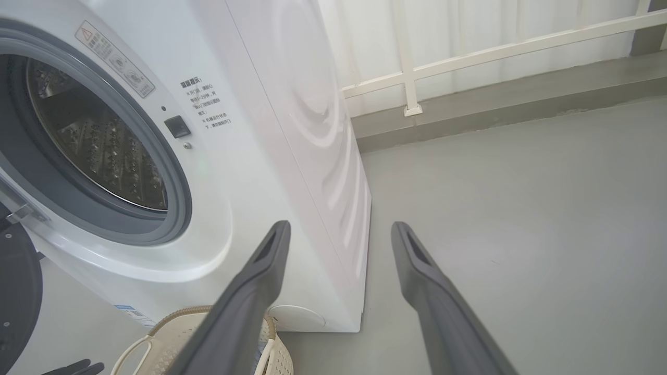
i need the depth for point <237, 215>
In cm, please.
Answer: 33.3
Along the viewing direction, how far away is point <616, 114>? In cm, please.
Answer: 81.4
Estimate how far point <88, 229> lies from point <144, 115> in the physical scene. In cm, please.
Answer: 31.1
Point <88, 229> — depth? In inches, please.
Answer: 17.6
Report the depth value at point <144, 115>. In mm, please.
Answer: 287
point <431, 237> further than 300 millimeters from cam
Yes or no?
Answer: yes
